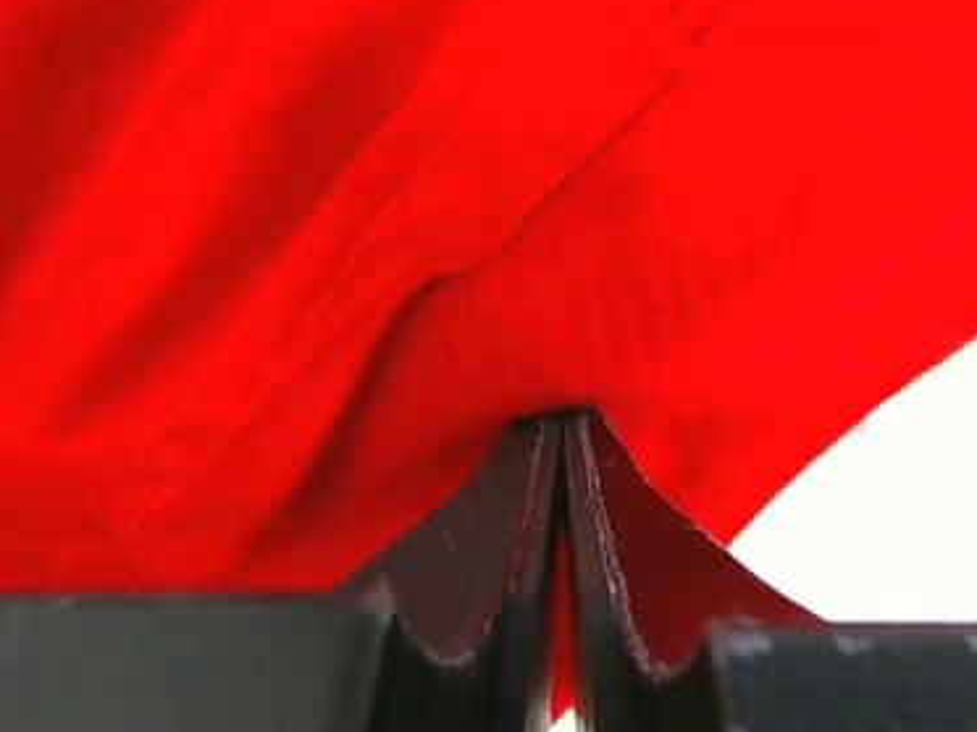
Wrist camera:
Question: I want to know the distance between the gripper fingertips and the red cloth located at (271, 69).
Answer: 6.1 cm

